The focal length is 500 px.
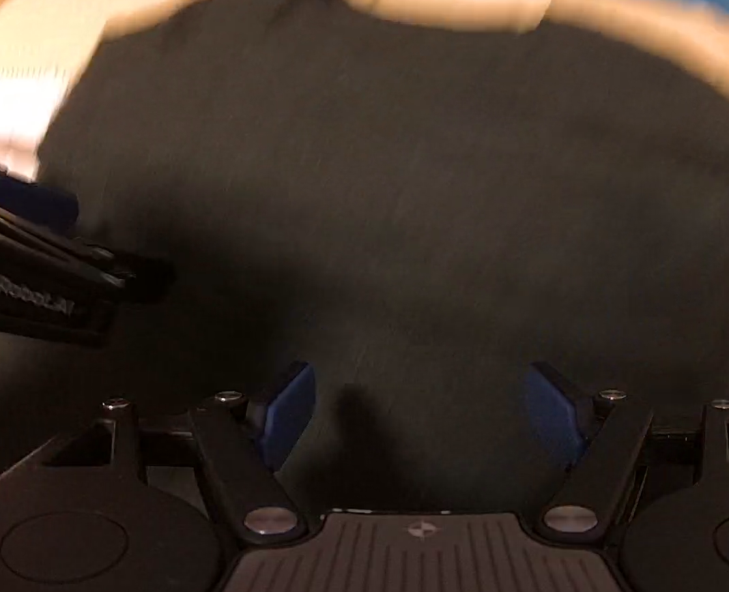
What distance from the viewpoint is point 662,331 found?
168 millimetres

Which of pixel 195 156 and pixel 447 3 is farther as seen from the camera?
pixel 447 3

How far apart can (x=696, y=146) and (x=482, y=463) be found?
17.6 centimetres

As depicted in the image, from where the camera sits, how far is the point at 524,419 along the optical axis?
0.175 m

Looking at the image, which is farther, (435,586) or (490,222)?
(490,222)

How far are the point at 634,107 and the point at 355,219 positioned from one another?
151 mm

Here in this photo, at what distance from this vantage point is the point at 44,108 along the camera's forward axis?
31.2 centimetres

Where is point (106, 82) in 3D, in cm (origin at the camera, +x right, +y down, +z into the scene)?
(-16.6, -12.8, 27.2)

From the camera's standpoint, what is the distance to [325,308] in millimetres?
211

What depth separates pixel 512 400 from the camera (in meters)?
0.179

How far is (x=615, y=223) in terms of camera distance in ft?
0.607

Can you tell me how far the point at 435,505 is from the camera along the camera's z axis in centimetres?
16.6

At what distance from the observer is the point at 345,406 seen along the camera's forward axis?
190mm

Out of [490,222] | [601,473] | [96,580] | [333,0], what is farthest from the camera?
[333,0]

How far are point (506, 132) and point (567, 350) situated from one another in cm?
10.4

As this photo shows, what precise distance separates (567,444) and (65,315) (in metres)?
0.142

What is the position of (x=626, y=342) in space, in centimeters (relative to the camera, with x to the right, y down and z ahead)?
(9.7, 1.9, 17.2)

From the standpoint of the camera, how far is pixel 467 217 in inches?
8.07

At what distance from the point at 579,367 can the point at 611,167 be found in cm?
8.8

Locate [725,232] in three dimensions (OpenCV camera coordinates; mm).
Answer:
(144, -23, 167)

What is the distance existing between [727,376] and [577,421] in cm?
11.3

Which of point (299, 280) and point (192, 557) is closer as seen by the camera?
point (192, 557)

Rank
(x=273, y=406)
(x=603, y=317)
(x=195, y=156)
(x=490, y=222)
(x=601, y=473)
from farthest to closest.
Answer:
(x=195, y=156)
(x=490, y=222)
(x=603, y=317)
(x=273, y=406)
(x=601, y=473)
